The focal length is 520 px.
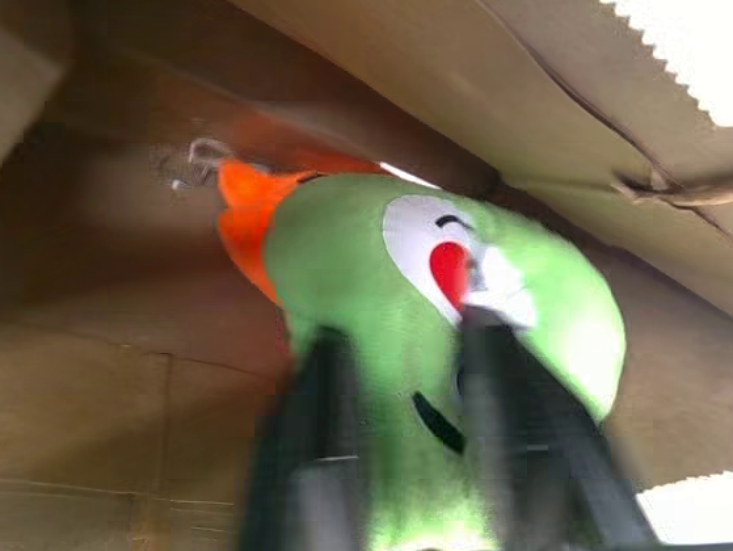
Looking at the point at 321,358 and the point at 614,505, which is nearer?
the point at 614,505

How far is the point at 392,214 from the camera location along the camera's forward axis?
11.7 centimetres

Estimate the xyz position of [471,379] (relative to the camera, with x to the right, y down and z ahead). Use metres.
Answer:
(0.018, 0.018, 0.091)

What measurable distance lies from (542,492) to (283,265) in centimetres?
7.7

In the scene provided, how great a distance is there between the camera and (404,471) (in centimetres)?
9.2

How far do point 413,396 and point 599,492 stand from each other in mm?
38

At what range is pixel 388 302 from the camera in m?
0.10

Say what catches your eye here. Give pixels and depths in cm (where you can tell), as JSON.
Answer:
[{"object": "green plush toy", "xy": [373, 277], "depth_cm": 10.7}, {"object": "orange plush toy", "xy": [244, 210]}]

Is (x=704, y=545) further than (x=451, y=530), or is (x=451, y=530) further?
(x=451, y=530)

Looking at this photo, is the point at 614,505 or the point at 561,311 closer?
the point at 614,505

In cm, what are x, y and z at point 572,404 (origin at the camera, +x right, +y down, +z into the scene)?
(3.2, 2.0, 7.9)

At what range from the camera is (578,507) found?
66 millimetres

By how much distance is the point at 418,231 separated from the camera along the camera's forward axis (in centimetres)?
11.6

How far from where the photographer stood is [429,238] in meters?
0.12

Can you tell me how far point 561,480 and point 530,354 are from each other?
0.03 meters

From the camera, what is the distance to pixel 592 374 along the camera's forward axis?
4.83 inches

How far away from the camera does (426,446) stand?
94mm

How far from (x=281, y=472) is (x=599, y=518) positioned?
4.2 centimetres
